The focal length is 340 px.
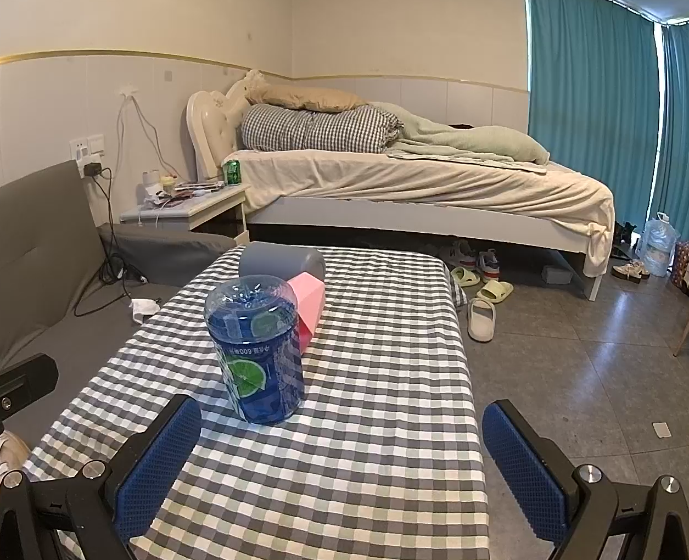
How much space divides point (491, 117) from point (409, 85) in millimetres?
753

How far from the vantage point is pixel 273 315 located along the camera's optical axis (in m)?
0.234

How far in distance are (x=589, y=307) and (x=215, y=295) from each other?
1.771 meters

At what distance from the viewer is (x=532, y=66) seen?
2.198 m

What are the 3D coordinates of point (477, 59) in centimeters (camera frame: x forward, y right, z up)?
(231.1, 114.3, 191.9)

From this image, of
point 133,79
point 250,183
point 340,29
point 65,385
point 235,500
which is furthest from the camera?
point 340,29

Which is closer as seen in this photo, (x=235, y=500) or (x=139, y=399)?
(x=235, y=500)

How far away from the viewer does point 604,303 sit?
4.676 feet

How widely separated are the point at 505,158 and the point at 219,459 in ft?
6.708

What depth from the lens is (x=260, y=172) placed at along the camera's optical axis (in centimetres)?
157.1

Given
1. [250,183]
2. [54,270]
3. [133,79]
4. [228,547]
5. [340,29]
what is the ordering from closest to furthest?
[228,547], [54,270], [133,79], [250,183], [340,29]

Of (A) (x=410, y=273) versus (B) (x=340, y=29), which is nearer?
(A) (x=410, y=273)

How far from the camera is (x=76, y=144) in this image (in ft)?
2.872

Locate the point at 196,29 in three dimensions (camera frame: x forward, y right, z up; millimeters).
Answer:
(1368, -808, 1411)

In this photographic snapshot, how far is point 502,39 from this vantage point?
2.169 metres

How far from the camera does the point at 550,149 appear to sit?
8.131ft

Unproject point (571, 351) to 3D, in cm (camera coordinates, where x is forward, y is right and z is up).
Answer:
(110.8, 90.6, -26.9)

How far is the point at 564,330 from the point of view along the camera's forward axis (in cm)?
122.7

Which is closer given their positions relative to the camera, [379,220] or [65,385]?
[65,385]

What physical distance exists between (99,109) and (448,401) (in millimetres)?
1468

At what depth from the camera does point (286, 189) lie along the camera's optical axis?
5.195 feet

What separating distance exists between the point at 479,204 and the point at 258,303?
138.8 cm

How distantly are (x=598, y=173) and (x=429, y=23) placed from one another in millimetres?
2051
